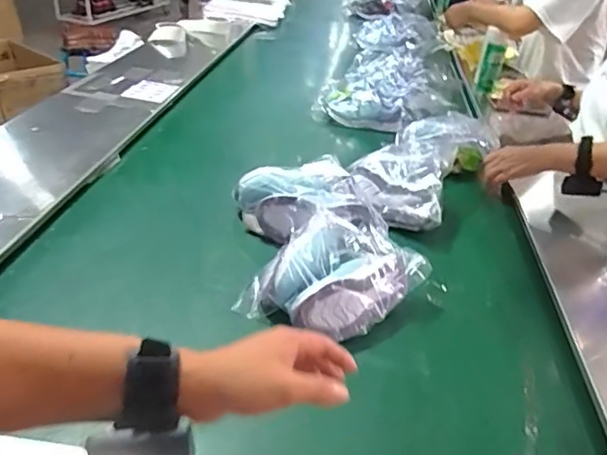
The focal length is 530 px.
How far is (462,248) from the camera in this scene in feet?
3.03

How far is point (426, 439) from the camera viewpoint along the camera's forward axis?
0.58 metres

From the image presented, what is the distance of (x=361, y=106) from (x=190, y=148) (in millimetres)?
463

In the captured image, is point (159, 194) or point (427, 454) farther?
point (159, 194)

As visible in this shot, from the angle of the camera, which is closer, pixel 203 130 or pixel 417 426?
pixel 417 426

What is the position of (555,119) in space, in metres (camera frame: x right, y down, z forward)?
(0.791, -0.336, 1.670)

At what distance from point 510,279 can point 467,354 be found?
0.739 ft

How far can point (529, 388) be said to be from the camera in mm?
654

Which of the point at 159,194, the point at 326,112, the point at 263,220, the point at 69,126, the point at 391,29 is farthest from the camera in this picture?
the point at 391,29

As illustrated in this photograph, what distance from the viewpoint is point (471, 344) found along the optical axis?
0.72 metres

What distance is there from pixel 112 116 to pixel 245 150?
0.986ft

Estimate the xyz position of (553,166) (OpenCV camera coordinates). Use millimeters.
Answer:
(485, -117, 1027)

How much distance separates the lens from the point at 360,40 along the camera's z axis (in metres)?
2.15

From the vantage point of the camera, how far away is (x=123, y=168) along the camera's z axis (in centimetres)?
106.1

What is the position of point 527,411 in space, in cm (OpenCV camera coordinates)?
(26.7, 22.0, 61.9)

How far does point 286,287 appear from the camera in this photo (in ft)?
2.33

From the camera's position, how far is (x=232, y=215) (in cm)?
96.1

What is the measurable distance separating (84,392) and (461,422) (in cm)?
42.2

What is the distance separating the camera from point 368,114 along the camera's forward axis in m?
1.37

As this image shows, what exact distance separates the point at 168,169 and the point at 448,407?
724mm

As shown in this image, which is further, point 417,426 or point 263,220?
point 263,220

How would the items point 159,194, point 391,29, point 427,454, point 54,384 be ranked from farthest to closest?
point 391,29
point 159,194
point 427,454
point 54,384

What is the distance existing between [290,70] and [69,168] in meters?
1.14
